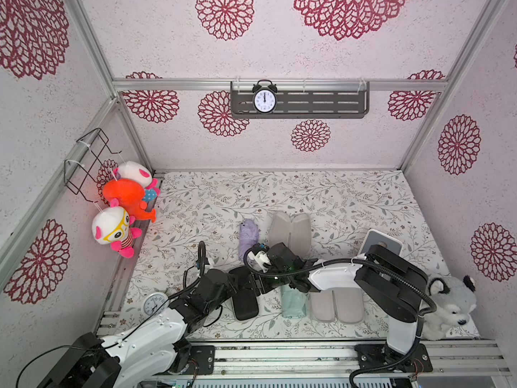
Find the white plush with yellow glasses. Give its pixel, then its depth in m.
(111, 226), 0.810 m
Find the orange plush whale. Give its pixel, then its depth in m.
(122, 190), 0.914 m
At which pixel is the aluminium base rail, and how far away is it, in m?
(398, 354), 0.645 m
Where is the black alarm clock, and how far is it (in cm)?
(264, 92), 90.9 cm
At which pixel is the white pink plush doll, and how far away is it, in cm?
(132, 170), 95.5 cm
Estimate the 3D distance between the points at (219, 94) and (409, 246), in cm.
90.6
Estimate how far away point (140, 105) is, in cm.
102.2
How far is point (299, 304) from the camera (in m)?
0.82
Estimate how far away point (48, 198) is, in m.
0.66
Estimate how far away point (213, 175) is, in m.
1.23
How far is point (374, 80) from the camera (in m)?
0.94
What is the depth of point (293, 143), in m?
1.18
